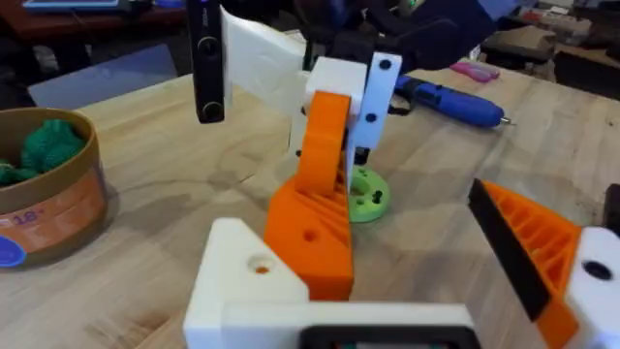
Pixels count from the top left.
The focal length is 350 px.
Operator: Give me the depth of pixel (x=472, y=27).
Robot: The camera is 30.0 centimetres from pixel (x=472, y=27).
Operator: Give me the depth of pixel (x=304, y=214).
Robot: The camera is 16.2 centimetres from pixel (x=304, y=214).
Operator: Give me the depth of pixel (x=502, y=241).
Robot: The camera is 13.9 centimetres from pixel (x=502, y=241).
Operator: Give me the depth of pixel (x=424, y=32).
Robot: The camera is 30.6 centimetres from pixel (x=424, y=32).
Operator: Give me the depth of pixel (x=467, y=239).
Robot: The camera is 40.1 centimetres from pixel (x=467, y=239).
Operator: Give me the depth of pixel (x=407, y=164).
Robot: The camera is 51.1 centimetres from pixel (x=407, y=164).
